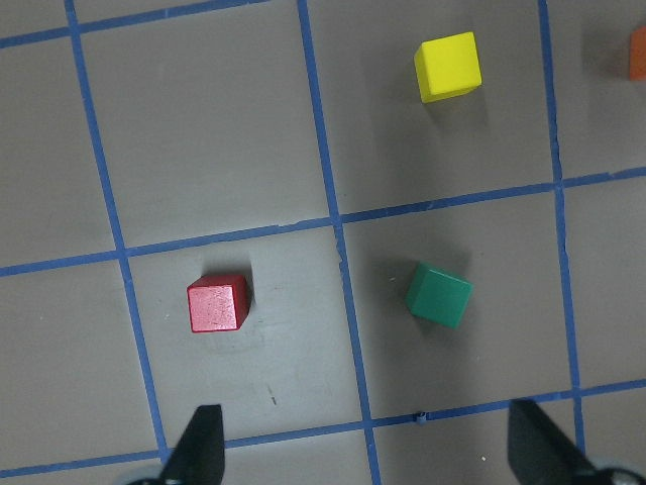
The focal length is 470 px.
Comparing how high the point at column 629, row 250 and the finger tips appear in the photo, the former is higher.
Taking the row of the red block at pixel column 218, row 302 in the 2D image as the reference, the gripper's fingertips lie below it.
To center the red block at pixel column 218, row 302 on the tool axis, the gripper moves 12.0 cm left and 3.3 cm down.
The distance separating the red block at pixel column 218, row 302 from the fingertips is 32.8 cm.
